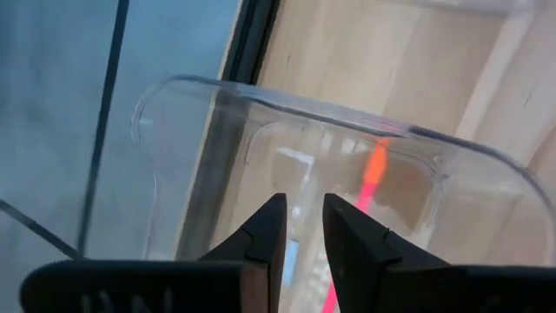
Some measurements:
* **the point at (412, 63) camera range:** 7.4 in
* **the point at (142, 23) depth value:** 50.0 in
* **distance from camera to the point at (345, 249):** 3.0 in
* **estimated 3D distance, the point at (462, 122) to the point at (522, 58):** 1.9 in
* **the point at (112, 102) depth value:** 55.6 in
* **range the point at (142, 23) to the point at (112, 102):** 16.5 in
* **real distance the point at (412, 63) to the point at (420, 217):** 4.1 in
